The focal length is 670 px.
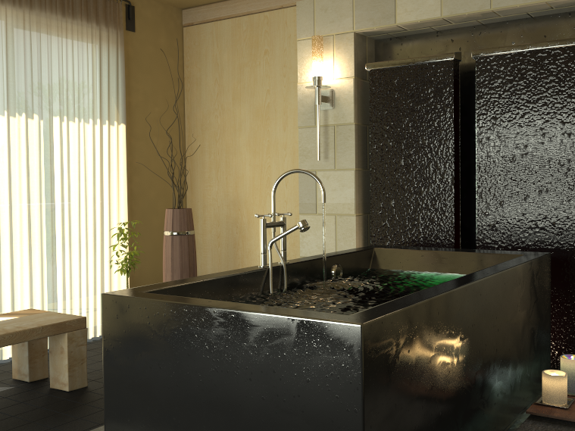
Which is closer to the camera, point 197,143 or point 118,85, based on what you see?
point 118,85

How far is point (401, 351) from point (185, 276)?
2.89 metres

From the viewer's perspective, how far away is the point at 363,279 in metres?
3.50

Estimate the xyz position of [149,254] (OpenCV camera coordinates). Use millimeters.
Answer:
(-1128, 322, 5522)

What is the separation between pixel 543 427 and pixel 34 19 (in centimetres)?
399

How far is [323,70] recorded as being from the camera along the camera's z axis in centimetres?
453

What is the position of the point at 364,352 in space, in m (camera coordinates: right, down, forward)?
(0.21, 0.38, 1.85)

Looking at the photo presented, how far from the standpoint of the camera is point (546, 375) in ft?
8.79

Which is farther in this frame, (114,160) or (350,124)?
(114,160)

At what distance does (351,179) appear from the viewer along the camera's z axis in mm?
4551

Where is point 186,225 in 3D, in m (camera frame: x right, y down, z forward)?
(-0.71, 0.07, 4.74)

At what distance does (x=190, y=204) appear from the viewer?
5841 mm

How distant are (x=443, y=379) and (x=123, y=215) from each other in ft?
11.4

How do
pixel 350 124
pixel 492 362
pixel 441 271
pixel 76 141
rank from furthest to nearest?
pixel 76 141, pixel 350 124, pixel 441 271, pixel 492 362

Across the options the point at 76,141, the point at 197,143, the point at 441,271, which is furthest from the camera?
the point at 197,143

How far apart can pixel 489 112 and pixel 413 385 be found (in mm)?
2365

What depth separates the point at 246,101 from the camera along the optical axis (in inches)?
214

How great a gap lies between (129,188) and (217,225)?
0.81 m

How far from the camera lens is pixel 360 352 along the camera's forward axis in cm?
184

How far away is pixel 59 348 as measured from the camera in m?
3.78

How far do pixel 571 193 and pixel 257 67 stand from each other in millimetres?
2662

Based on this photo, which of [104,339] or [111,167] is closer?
[104,339]

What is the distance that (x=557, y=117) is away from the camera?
3.79 metres
